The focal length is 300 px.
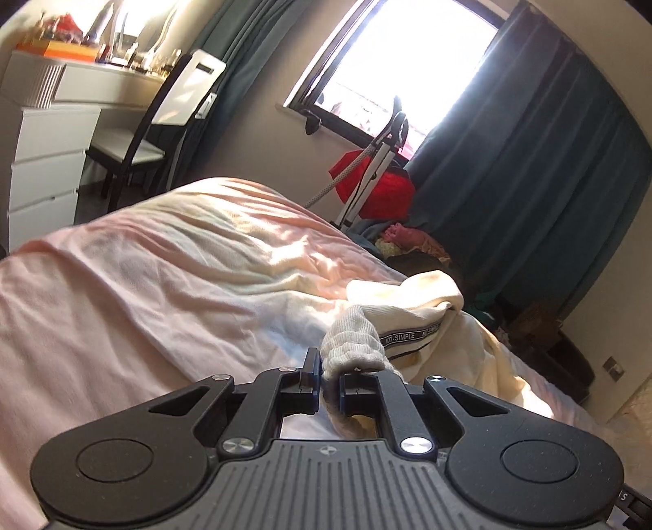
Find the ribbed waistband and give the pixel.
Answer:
(355, 348)

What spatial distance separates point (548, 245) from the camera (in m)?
1.55

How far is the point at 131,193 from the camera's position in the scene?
149.7 centimetres

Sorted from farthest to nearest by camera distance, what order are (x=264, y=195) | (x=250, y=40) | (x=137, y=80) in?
(x=250, y=40)
(x=137, y=80)
(x=264, y=195)

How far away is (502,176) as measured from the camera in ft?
4.74

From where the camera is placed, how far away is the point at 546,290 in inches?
65.46

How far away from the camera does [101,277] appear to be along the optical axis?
0.716ft

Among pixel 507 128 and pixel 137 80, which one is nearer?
pixel 137 80

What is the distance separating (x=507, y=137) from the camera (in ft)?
4.36

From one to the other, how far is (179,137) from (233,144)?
46.1 cm

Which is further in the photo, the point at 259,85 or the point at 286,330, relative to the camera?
the point at 259,85

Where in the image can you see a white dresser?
(40, 154)

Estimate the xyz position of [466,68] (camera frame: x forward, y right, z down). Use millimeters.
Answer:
(1355, 835, -1308)

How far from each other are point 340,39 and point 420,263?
4.737 ft

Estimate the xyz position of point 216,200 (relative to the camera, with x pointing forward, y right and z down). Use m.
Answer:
(0.489, -0.195, -0.145)

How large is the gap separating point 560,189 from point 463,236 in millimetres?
749

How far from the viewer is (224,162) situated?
1663 mm

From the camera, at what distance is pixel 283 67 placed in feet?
4.69

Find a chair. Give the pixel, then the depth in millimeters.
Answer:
[163, 118], 974 millimeters

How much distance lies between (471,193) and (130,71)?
172.3cm

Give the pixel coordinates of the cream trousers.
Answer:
(431, 294)

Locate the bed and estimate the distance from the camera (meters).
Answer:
(170, 285), 0.286 meters
